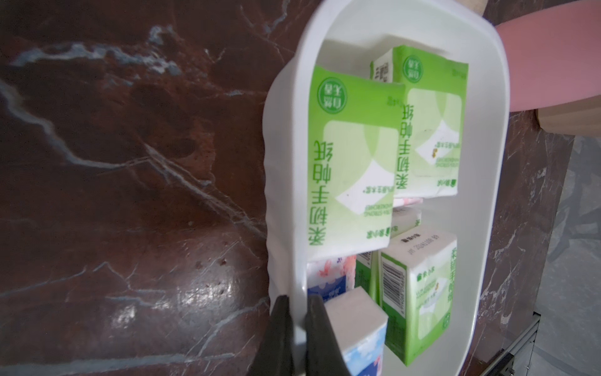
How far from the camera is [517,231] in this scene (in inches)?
15.39

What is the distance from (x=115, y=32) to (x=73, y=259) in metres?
0.10

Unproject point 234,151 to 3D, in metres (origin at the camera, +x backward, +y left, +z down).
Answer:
(-0.121, 0.037, -0.020)

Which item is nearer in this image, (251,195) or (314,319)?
(314,319)

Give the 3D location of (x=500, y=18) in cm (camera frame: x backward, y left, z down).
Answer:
(-24.3, -23.4, -18.3)

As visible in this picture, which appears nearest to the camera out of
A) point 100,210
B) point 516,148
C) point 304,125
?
point 304,125

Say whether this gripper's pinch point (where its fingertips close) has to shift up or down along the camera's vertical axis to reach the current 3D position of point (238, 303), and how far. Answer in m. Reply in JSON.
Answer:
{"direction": "down", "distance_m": 0.020}

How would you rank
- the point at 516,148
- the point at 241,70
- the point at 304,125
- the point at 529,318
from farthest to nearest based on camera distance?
the point at 529,318
the point at 516,148
the point at 241,70
the point at 304,125

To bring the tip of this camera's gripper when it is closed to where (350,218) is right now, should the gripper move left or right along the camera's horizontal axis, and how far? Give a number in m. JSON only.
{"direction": "right", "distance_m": 0.022}

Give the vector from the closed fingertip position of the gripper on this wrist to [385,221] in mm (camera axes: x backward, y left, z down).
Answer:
(-2, -40, -36)

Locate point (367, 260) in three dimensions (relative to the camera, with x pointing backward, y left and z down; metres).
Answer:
(-0.142, -0.046, 0.046)

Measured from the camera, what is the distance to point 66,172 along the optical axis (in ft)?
0.29

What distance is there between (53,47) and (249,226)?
111 millimetres

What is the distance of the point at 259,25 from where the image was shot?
0.12 meters

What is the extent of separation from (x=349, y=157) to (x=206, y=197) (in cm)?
8.1

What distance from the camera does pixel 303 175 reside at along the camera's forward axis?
0.236 feet

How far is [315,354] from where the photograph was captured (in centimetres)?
6.2

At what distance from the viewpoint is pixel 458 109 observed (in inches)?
4.55

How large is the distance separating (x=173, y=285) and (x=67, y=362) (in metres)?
0.05

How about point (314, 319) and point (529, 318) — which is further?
point (529, 318)

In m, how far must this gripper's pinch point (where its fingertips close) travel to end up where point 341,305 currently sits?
0.03

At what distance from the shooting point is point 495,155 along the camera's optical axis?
5.46 inches

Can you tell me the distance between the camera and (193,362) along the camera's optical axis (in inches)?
5.07

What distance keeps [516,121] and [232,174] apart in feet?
1.38

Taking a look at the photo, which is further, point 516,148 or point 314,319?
point 516,148

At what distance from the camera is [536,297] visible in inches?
21.53

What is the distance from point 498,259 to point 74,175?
53.6cm
